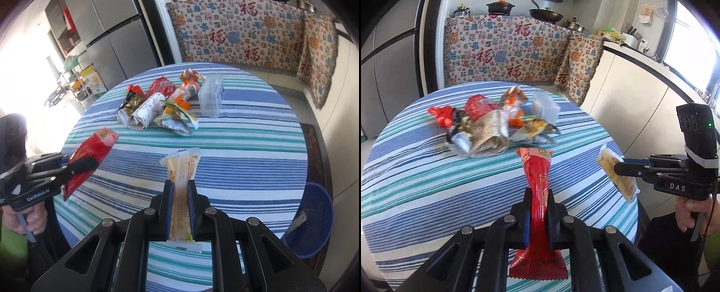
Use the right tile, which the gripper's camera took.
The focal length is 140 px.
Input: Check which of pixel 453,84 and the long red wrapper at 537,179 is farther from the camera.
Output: Pixel 453,84
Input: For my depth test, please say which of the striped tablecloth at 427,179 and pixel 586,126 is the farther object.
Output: Pixel 586,126
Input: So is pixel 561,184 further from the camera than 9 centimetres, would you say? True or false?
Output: True
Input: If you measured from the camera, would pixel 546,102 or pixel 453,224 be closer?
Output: Pixel 453,224
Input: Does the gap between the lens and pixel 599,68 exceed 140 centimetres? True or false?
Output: False
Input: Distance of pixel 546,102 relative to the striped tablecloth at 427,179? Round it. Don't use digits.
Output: Twenty-six centimetres
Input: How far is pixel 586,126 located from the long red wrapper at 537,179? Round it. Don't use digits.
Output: Twenty-eight centimetres
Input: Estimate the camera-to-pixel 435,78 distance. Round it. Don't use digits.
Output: Fifty-nine centimetres
